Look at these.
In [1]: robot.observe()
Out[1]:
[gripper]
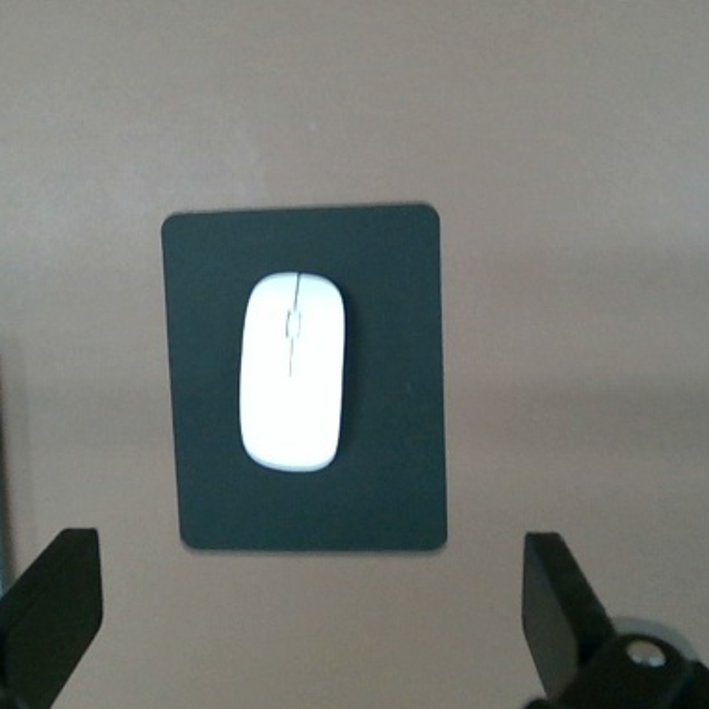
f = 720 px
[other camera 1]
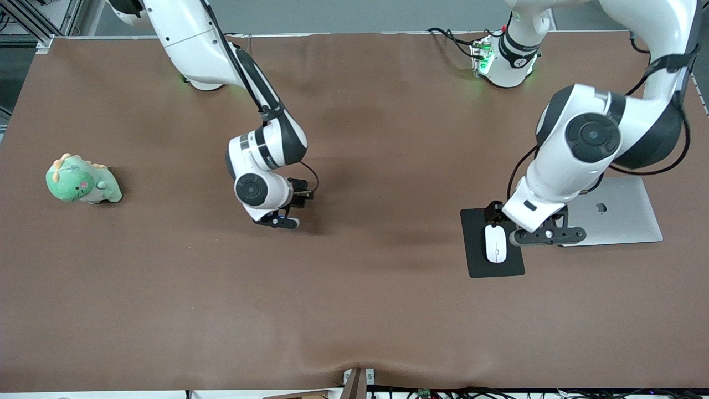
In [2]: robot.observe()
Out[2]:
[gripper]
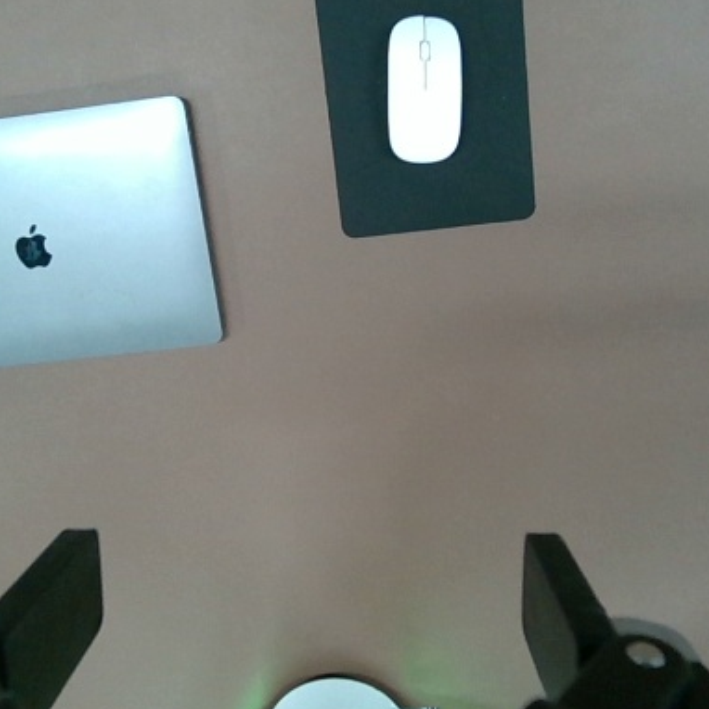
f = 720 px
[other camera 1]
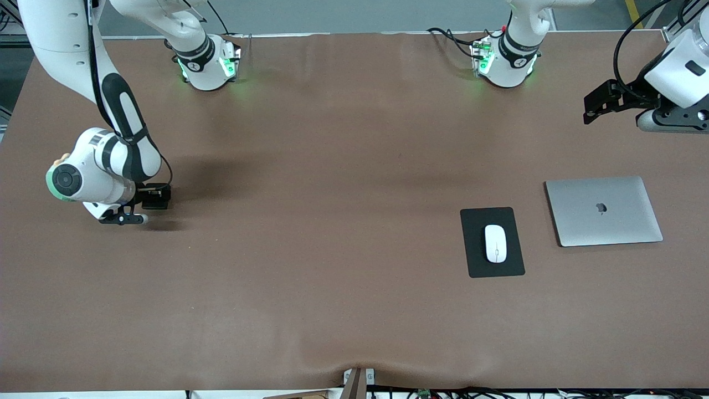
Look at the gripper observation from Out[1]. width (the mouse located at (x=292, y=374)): 5.8 centimetres.
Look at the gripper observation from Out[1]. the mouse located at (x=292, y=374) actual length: 11.3 centimetres.
